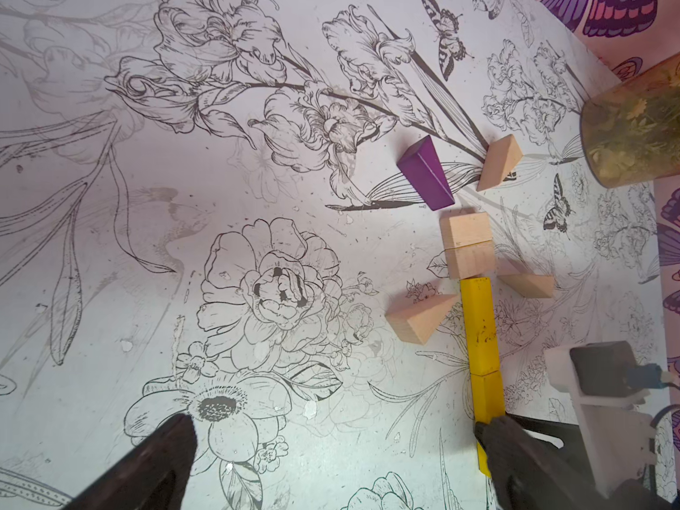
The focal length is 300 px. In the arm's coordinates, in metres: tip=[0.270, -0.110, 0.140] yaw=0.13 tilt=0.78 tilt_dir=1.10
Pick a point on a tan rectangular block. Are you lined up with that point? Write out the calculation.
Tan rectangular block: pixel (465, 230)
Spot straight below the gripper: (250, 366)
Offset right in the picture ≈ 0.205 m
Offset up in the picture ≈ 0.109 m
Picture right, in the arm's axes = (cos(yaw), sin(yaw)) = (cos(0.13), sin(0.13)) = (0.992, 0.130)
Picture up, in the arm's axes = (-sin(yaw), cos(yaw)) = (-0.130, 0.992)
Move = offset right · picture right + offset up · picture up = 0.205 · (0.992, 0.130) + 0.109 · (-0.130, 0.992) = (0.189, 0.135) m
Goal = tip + move = (0.270, -0.110) + (0.189, 0.135) = (0.459, 0.025) m
Distance to move = √(0.189² + 0.135²) = 0.232 m
Lined up (within 0.02 m)? 0.232 ≥ 0.02, so no
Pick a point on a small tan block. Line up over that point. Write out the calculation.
Small tan block: pixel (504, 156)
Spot straight below the gripper: (250, 366)
Offset right in the picture ≈ 0.259 m
Offset up in the picture ≈ 0.191 m
Picture right, in the arm's axes = (cos(yaw), sin(yaw)) = (cos(0.13), sin(0.13)) = (0.992, 0.130)
Picture up, in the arm's axes = (-sin(yaw), cos(yaw)) = (-0.130, 0.992)
Move = offset right · picture right + offset up · picture up = 0.259 · (0.992, 0.130) + 0.191 · (-0.130, 0.992) = (0.232, 0.223) m
Goal = tip + move = (0.270, -0.110) + (0.232, 0.223) = (0.502, 0.113) m
Distance to move = √(0.232² + 0.223²) = 0.322 m
Lined up before moving (within 0.02 m)? 0.322 ≥ 0.02, so no
